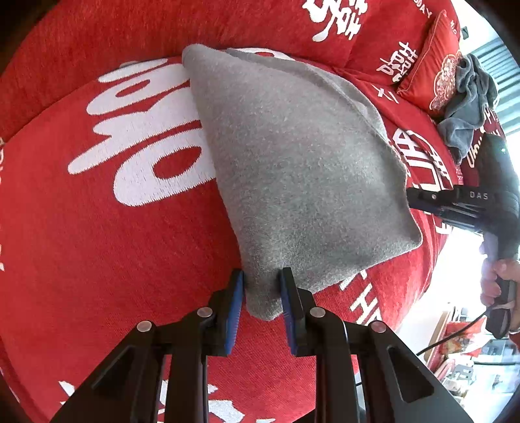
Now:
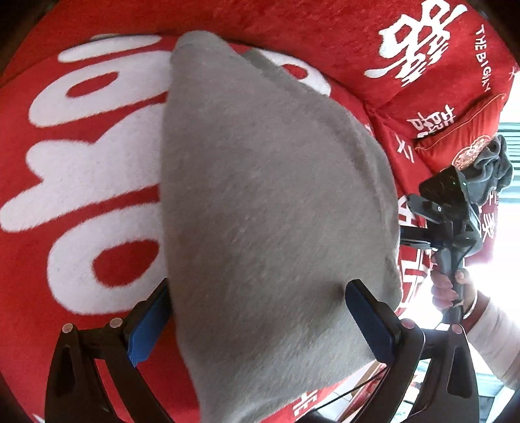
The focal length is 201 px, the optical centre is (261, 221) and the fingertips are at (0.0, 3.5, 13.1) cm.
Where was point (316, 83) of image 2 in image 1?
[282, 59]
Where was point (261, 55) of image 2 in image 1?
[237, 51]
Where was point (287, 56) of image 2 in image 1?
[254, 48]
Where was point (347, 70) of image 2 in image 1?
[300, 42]
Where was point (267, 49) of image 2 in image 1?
[240, 47]
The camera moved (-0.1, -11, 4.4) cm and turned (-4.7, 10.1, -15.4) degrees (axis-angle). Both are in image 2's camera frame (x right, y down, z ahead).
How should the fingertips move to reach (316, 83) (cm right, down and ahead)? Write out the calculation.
Match in image 1: (282, 59)
Lens distortion: too large to triangulate
Depth ≈ 19.9 cm
Right of the camera ≈ 6.8 cm
Down from the camera ≈ -17.0 cm
Offset = (right, down, depth) - fingertips = (6.8, -17.0, 19.9) - (0.0, 3.5, 13.1) = (6.8, -20.5, 6.8) cm
If I closed now, would that point be between the fingertips? no
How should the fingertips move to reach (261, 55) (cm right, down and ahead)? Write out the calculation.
Match in image 1: (237, 51)
Lens distortion: too large to triangulate
Depth ≈ 13.4 cm
Right of the camera ≈ 0.0 cm
Down from the camera ≈ -14.7 cm
Offset = (right, down, depth) - fingertips = (0.0, -14.7, 13.4) - (0.0, 3.5, 13.1) = (0.0, -18.2, 0.3) cm
If I closed now, would that point be between the fingertips? no
